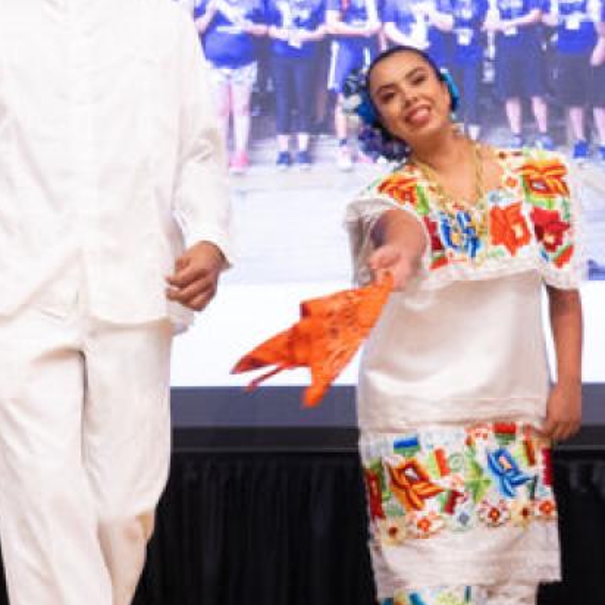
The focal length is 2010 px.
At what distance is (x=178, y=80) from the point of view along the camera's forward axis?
143 inches

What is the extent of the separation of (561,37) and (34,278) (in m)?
1.77

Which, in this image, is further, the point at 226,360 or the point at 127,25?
the point at 226,360

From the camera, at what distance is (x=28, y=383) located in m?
3.38

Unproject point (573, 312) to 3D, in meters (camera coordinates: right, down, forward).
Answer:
(0.57, 0.02, 4.22)

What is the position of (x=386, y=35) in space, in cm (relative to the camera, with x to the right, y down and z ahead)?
(20, -63, 478)

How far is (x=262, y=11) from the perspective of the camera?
4.80 meters

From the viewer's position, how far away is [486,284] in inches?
166

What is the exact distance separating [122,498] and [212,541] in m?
1.35

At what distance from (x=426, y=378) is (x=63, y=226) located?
998mm

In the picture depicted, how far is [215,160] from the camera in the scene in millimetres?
3632

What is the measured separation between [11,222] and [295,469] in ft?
4.76

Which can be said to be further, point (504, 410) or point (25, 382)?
point (504, 410)

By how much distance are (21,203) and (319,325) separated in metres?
0.55

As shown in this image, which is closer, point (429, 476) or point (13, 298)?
point (13, 298)

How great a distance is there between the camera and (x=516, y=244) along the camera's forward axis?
4183 mm

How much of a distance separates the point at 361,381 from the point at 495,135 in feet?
2.65

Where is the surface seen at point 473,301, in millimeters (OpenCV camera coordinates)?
(358, -2, 4209)

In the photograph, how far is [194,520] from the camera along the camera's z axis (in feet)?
15.6

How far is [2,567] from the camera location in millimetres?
4938

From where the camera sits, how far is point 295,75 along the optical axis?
4780 mm
